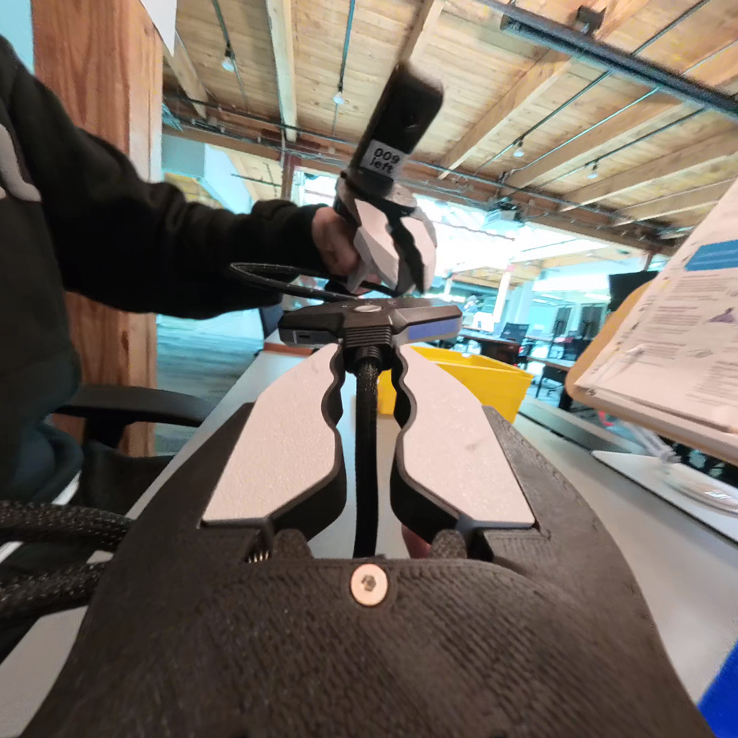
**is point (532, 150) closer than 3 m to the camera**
no

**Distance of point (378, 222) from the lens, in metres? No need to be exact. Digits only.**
0.25

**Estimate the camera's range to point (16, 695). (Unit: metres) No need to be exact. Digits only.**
0.12

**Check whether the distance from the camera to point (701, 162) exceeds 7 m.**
no

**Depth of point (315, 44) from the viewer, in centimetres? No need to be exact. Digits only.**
322

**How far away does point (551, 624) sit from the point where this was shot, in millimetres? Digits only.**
46

